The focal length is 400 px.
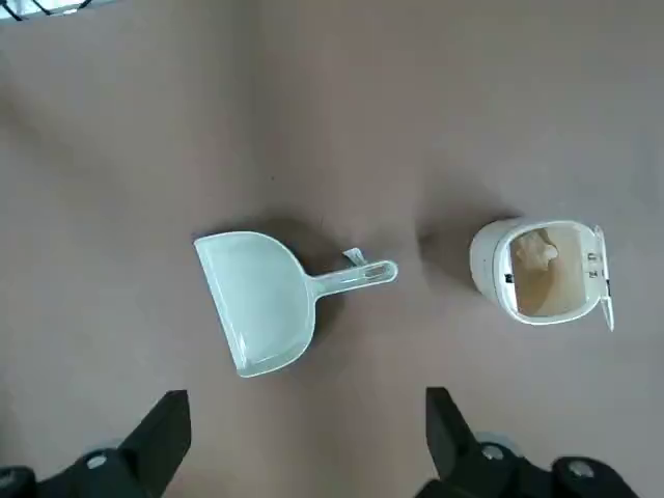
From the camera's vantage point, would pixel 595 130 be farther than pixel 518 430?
No

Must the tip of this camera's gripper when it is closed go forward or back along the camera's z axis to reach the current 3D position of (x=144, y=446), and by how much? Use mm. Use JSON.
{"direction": "back", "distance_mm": 47}

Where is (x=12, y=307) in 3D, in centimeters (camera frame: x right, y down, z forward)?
(-53.1, 9.4, 66.1)

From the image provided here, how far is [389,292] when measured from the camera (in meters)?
0.635

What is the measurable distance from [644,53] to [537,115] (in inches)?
6.70

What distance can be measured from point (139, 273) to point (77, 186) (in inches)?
6.65

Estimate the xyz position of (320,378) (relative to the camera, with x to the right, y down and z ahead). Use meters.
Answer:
(-0.022, 0.208, 0.657)

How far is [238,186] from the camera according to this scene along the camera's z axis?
62.6cm

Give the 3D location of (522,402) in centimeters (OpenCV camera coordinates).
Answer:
(30.6, 24.5, 64.7)

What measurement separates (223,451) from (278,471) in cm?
9.9

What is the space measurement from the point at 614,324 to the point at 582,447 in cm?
21.1

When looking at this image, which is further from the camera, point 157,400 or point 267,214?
point 157,400

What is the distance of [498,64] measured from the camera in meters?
0.589

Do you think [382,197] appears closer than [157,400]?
Yes

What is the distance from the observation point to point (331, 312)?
64.3 centimetres

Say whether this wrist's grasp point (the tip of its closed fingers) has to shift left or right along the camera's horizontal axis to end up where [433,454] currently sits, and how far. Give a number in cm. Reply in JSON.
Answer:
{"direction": "right", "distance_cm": 4.1}

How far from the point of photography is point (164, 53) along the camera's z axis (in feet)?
1.992

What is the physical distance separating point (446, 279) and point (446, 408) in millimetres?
530

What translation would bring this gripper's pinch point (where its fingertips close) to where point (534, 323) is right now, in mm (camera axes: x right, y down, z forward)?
(257, 35, 337)

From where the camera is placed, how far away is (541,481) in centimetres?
9.2

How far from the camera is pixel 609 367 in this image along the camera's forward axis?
0.634 metres

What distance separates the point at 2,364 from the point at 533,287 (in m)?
0.871

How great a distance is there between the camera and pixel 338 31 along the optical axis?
59.3 centimetres

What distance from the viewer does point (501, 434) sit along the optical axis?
25.74 inches

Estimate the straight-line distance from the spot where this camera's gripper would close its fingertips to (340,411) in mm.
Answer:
548
